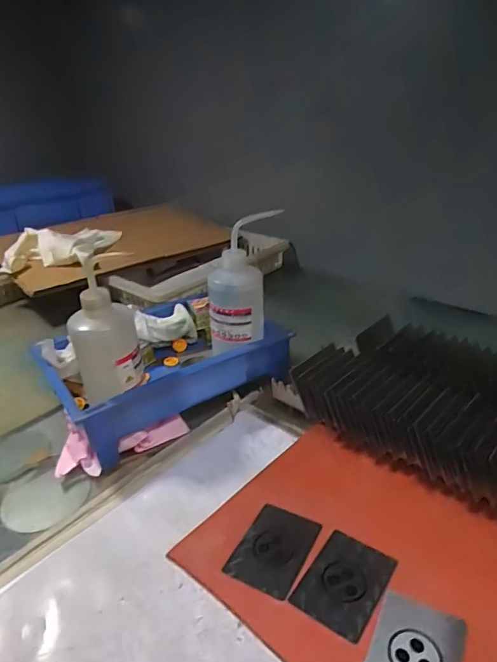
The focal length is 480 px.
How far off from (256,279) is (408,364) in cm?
21.0

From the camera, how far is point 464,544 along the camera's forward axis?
1.462ft

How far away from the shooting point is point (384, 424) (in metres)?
0.490

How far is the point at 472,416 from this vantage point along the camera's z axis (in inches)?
18.30

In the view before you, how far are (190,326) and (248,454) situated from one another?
235 millimetres

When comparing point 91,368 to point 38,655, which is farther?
point 91,368

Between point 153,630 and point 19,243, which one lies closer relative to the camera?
point 153,630

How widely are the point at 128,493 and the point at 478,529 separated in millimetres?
357

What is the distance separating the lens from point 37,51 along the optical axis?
0.387m

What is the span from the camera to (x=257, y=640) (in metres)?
0.379

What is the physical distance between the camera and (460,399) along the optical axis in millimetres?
489

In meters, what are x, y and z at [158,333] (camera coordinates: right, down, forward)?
(-0.133, 0.003, 0.709)

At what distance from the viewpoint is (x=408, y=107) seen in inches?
33.72

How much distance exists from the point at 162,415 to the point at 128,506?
0.124 m

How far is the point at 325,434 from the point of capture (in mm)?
581

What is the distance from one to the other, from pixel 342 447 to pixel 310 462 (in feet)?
0.141

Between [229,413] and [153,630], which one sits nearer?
[153,630]

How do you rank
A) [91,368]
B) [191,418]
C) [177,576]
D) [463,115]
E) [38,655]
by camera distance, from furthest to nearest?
[463,115] > [191,418] > [91,368] > [177,576] > [38,655]

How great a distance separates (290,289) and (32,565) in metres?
0.746

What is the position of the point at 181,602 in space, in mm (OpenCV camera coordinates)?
(-58, 234, 413)

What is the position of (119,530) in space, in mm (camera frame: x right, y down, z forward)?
(-130, 202, 485)

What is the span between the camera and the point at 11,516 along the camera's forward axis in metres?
0.529

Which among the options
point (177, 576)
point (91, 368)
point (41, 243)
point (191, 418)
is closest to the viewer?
point (177, 576)
